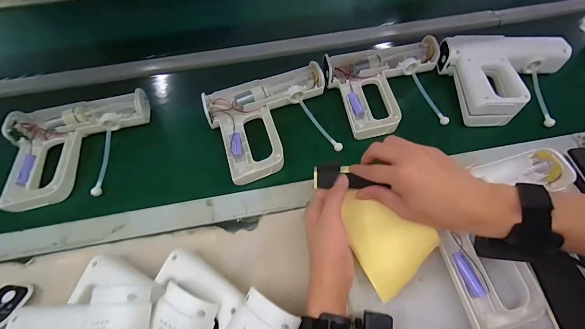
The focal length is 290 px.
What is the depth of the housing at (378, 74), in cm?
51.7
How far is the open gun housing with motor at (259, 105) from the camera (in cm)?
48.3
